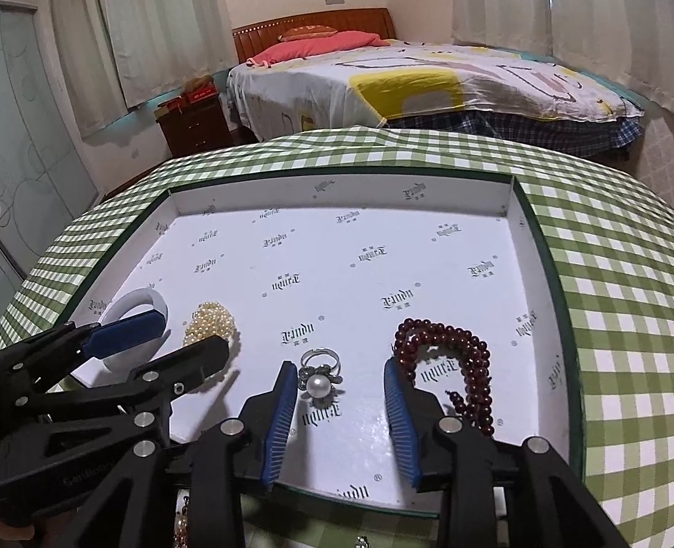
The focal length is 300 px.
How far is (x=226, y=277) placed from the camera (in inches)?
8.13

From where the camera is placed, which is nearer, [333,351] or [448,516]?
[448,516]

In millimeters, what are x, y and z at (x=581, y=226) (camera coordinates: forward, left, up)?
(191, -207, 45)

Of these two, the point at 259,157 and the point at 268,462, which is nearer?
the point at 268,462

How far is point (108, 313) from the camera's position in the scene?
190 millimetres

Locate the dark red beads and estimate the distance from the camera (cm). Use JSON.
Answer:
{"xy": [477, 365], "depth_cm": 12.1}

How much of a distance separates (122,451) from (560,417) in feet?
0.52

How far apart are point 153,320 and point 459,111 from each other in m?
0.57

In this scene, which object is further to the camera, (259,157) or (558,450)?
(259,157)

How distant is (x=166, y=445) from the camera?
7.1 centimetres

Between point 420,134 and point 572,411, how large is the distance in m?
0.41

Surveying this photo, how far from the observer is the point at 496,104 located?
49.0cm

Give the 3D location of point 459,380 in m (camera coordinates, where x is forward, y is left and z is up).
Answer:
(0.127, -0.058, -0.050)

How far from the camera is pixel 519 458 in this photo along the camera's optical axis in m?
0.06

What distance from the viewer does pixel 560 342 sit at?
0.10 meters

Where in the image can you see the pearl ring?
[319, 380]

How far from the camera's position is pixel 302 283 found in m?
0.19

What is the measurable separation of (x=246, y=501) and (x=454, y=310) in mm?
143

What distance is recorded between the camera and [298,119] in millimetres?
677
